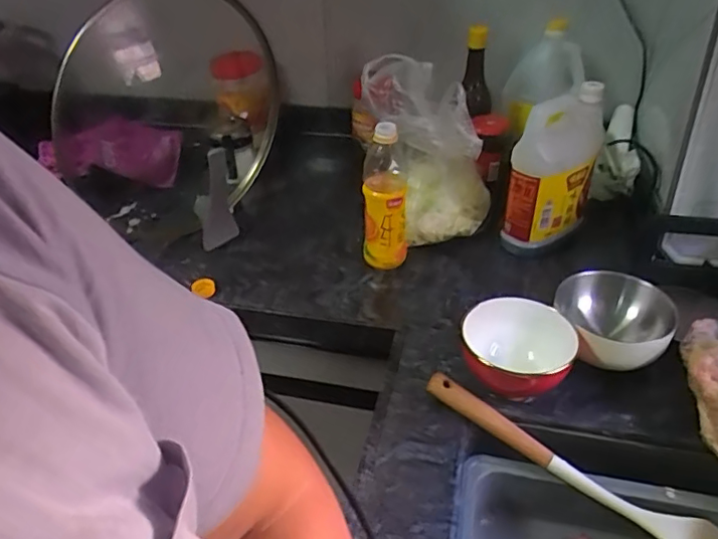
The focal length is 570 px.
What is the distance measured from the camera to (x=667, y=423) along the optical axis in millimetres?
611

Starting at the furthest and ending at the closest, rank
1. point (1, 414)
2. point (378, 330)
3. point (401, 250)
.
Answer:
1. point (401, 250)
2. point (378, 330)
3. point (1, 414)

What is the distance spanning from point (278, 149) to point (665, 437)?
2.841 feet

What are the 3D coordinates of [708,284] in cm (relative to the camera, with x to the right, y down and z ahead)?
(49.2, 2.1, 80.1)

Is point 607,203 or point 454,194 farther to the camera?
point 607,203

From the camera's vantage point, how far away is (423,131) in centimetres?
80.7

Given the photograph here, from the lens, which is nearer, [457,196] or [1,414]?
[1,414]

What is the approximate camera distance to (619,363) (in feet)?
2.050

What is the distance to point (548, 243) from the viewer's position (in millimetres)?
849

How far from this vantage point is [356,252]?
0.878m

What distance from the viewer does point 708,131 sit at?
675 mm

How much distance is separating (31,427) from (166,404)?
0.065 metres

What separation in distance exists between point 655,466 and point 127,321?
23.27 inches

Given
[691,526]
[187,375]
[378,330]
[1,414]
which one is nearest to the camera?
[1,414]

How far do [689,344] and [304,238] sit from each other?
56.1 centimetres

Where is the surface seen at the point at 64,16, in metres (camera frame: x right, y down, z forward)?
(-0.594, -0.511, 1.148)

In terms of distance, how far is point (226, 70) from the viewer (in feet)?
3.779

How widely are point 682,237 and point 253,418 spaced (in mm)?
669

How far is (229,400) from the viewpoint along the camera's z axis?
0.877 feet

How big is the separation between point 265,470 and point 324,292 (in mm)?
505

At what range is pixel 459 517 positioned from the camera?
528mm

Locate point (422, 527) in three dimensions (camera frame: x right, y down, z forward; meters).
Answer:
(0.057, 0.231, 0.508)
